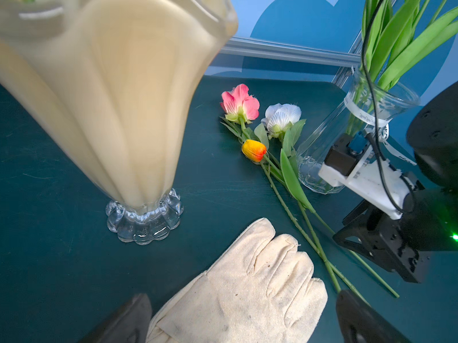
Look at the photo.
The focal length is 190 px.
Input: how far are the fingertips from the orange tulip seen at <254, 149>?
Output: 26.4 cm
Input: Which way and how far, horizontally and vertically, to line the fingers up with the glove?
Output: Right: 1.4 cm, down: 12.6 cm
Input: Robot, how far forward along the approach axis is the green stem seen at <303, 212> from your fingertips?
Output: 19.8 cm
Input: What's the range from the camera to the glove?
Output: 22.5 cm
